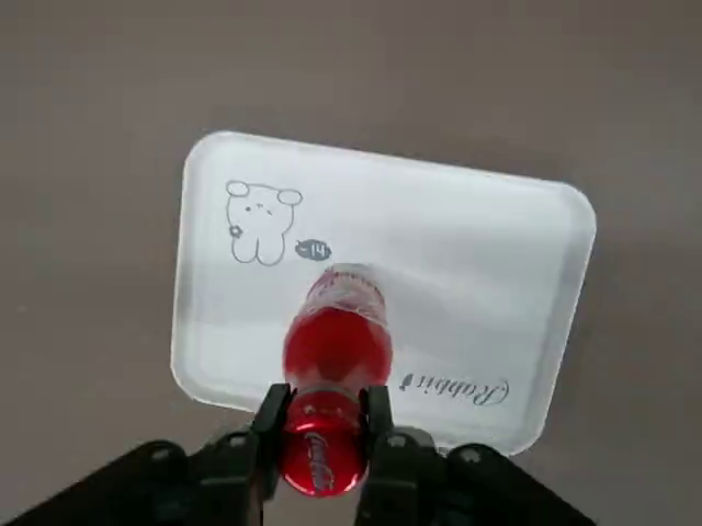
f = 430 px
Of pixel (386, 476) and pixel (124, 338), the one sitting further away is pixel (124, 338).
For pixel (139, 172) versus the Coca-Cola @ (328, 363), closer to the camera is the Coca-Cola @ (328, 363).
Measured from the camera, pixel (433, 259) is 325 mm away.
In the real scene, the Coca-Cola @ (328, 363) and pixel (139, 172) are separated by 254 mm, point to point.
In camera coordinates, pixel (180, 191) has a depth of 332 mm.
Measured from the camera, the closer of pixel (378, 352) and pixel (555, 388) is pixel (378, 352).
